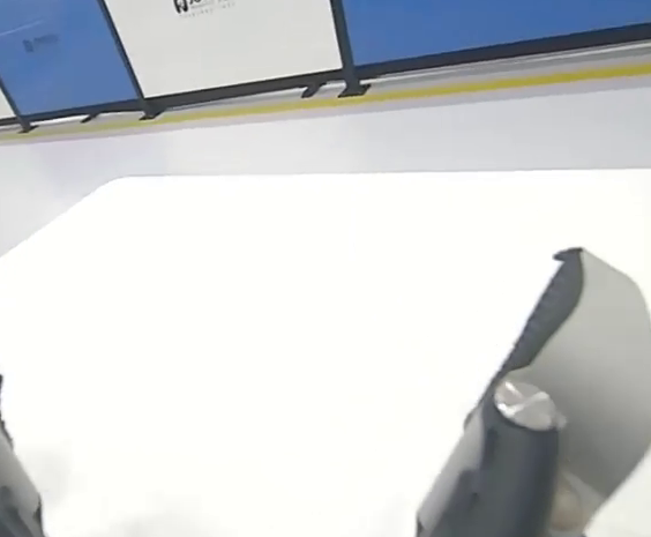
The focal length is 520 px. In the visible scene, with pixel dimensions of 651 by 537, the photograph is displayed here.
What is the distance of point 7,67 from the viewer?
3.158 meters

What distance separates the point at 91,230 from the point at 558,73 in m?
1.942

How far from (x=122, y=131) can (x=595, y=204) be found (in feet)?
9.236

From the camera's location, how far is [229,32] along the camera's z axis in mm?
2454

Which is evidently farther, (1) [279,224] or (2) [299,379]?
(1) [279,224]

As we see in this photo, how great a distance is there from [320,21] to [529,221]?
214.1cm

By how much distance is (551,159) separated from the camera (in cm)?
158.7

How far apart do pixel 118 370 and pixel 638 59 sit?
213.8 cm

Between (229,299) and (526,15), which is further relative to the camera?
(526,15)

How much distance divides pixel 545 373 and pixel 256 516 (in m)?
0.228

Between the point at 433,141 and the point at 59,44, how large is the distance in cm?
242.0

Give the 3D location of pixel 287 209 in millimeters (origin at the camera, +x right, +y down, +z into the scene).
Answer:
(-40, -58, 499)

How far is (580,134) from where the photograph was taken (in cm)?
166.0

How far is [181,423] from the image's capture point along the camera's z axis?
0.328 meters

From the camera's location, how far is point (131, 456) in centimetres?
31.4

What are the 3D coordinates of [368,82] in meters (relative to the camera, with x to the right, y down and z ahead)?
(0.182, -0.866, 2.374)

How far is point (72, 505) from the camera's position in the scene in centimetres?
29.5

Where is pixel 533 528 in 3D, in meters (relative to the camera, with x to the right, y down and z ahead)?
(0.026, 0.034, 0.071)

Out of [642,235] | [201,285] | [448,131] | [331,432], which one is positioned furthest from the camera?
[448,131]

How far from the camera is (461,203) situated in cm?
44.7

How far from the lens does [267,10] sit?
7.568 feet

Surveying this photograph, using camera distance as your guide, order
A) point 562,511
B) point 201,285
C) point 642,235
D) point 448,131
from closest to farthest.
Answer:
point 562,511 < point 642,235 < point 201,285 < point 448,131

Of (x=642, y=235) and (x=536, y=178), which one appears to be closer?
(x=642, y=235)
